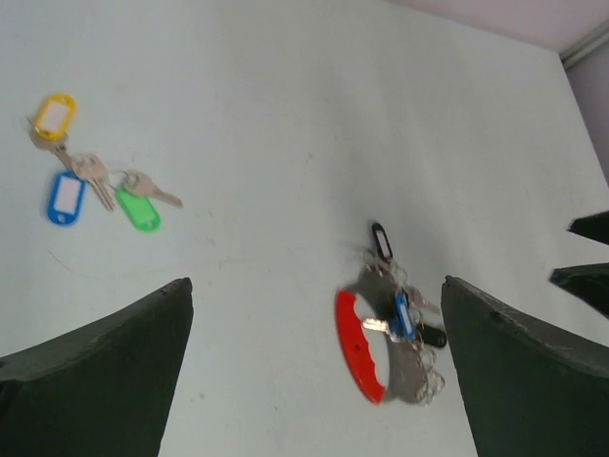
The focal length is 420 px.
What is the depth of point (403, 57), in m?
0.617
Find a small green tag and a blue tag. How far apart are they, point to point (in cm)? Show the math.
Small green tag: pixel (143, 215), depth ≈ 37.3 cm
Blue tag: pixel (69, 186), depth ≈ 35.1 cm
Difference in the image plane ≈ 5.9 cm
Depth difference = 37.3 - 35.1 = 2.2 cm
Straight-line distance = sqrt(difference in the image plane^2 + depth difference^2) = sqrt(5.9^2 + 2.2^2) = 6.3 cm
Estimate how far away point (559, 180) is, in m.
0.707
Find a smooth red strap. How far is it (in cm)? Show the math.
Location: (351, 332)
Opposite edges: (338, 292), (374, 403)
Size in the image = sqrt((374 - 338)^2 + (403 - 292)^2) = 117 px
Actual size ≈ 11.5 cm
Depth = focal length * actual size / size in the image = 420 * 11.5 / 117 = 41.3 cm
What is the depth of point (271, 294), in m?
0.409
